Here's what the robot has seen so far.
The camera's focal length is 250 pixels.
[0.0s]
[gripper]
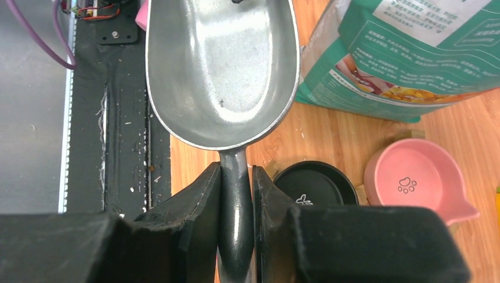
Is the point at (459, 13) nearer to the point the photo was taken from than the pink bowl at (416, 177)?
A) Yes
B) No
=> A) Yes
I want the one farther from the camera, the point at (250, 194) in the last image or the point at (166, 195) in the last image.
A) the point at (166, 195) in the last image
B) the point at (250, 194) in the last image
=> A) the point at (166, 195) in the last image
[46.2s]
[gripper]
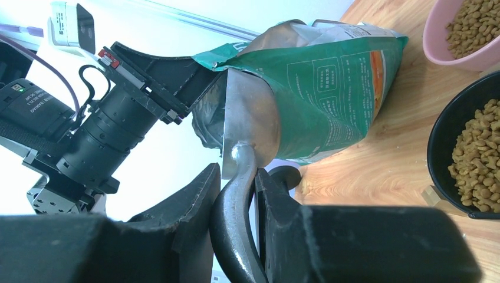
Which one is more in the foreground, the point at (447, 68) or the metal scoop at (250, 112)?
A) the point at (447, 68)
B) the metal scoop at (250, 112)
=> B) the metal scoop at (250, 112)
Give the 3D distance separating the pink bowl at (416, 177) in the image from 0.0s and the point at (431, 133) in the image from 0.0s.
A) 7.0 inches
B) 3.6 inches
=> B) 3.6 inches
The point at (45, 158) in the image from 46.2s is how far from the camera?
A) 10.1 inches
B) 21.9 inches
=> A) 10.1 inches
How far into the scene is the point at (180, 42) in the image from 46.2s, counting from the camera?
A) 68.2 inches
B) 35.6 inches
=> B) 35.6 inches
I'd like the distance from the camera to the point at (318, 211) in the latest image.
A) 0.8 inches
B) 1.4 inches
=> B) 1.4 inches
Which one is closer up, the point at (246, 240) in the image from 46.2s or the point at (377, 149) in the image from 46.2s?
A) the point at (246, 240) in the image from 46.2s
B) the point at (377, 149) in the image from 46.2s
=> A) the point at (246, 240) in the image from 46.2s
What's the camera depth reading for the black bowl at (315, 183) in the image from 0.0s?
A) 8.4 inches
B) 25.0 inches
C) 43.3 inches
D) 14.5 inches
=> D) 14.5 inches
